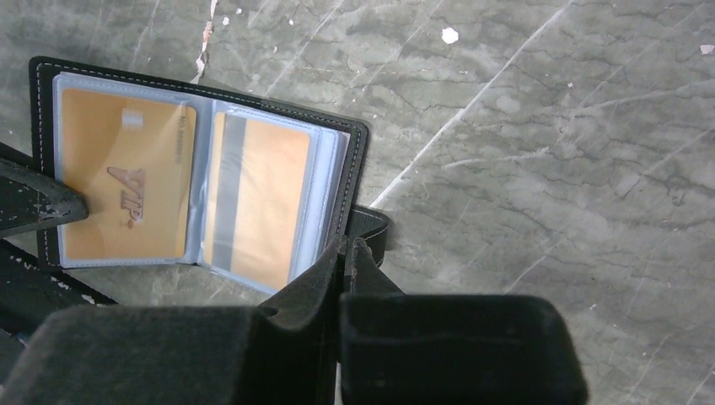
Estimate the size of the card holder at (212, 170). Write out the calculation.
Real size ≈ 15.0 cm
Edge pixels: (34, 160), (347, 219)
Size in pixels = √((347 - 34)² + (219 - 160)²) = 319 px
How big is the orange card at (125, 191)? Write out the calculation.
Real size ≈ 8.6 cm
Edge pixels: (125, 259), (127, 96)
Size in pixels = √((127 - 125)² + (259 - 96)²) = 163 px
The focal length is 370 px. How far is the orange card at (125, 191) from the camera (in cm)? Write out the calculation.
Distance from the camera = focal length × real size / size in pixels = 370 × 8.6 / 163 = 19.5 cm
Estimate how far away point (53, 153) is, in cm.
17.1
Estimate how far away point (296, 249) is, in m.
0.194
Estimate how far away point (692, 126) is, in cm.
14.7
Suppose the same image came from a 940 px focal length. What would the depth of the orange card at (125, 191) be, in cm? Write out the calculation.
Distance from the camera = focal length × real size / size in pixels = 940 × 8.6 / 163 = 49.6 cm
